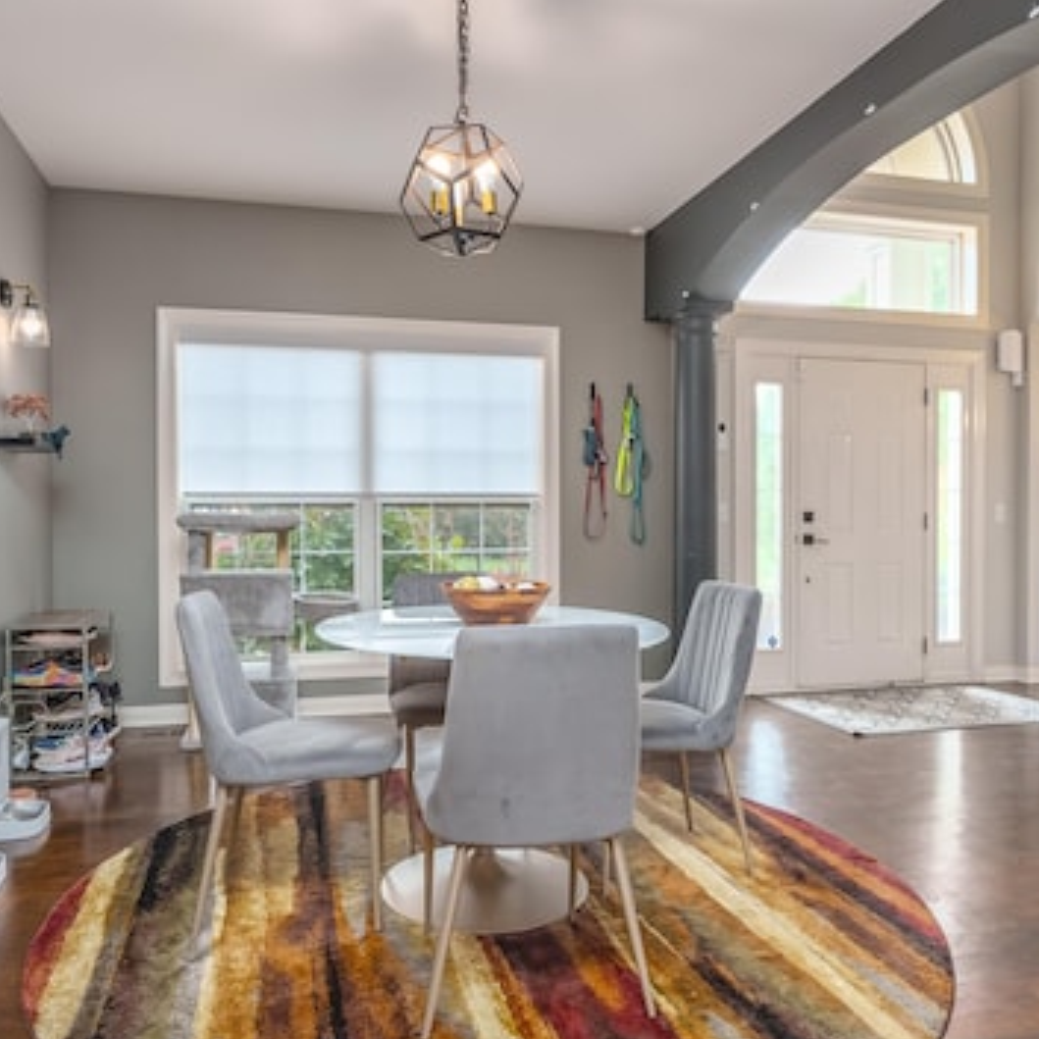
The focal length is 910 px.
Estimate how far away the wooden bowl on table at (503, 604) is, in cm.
249.4
